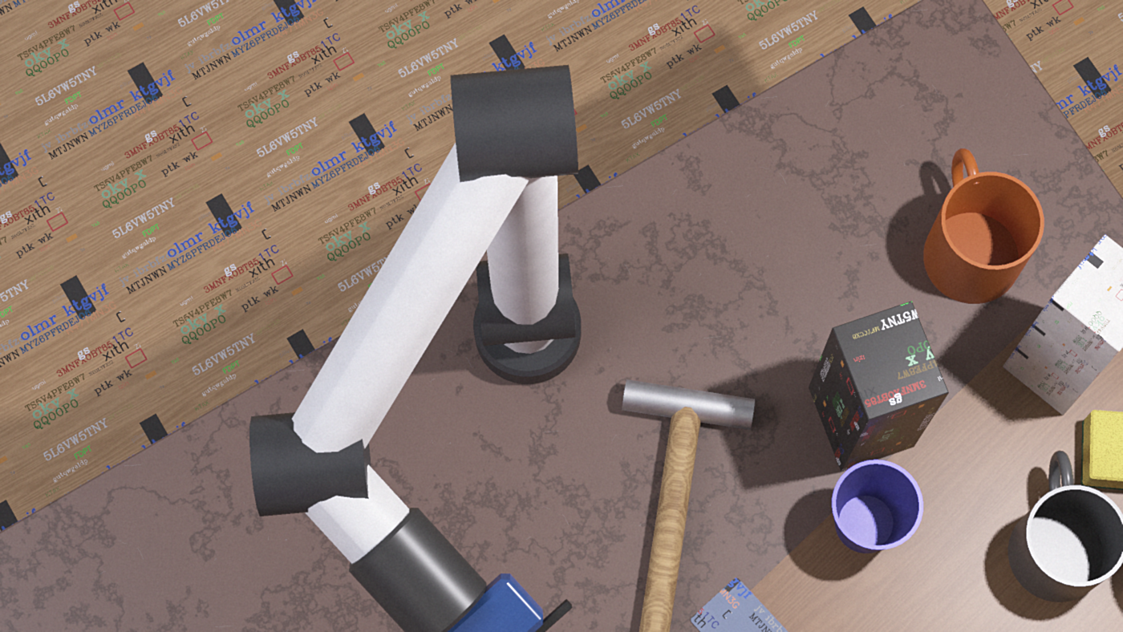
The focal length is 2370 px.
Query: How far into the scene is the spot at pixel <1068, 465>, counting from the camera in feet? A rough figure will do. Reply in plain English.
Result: By my estimate, the spot at pixel <1068, 465> is 6 ft from the camera.
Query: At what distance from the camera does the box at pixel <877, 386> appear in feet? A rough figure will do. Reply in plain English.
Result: In camera coordinates, the box at pixel <877, 386> has a depth of 6 ft.
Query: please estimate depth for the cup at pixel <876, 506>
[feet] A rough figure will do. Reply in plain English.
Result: The depth at the cup at pixel <876, 506> is 7 ft.
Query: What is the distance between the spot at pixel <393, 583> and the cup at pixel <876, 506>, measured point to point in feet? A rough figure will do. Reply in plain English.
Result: The spot at pixel <393, 583> and the cup at pixel <876, 506> are 2 ft apart.
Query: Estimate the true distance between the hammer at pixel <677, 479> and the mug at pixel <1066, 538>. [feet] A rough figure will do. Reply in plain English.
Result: Measured in 3D, the distance from the hammer at pixel <677, 479> to the mug at pixel <1066, 538> is 1 ft.
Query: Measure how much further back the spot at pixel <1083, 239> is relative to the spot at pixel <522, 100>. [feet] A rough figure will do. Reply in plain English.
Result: The additional distance from the camera to the spot at pixel <1083, 239>, beyond the spot at pixel <522, 100>, is 2 ft.
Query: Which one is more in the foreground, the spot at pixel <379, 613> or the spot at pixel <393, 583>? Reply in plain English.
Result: Looking at the spot at pixel <379, 613> and the spot at pixel <393, 583>, what sits nearer the lens is the spot at pixel <393, 583>.
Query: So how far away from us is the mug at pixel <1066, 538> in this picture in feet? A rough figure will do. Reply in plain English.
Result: The distance from the camera to the mug at pixel <1066, 538> is 7 ft.
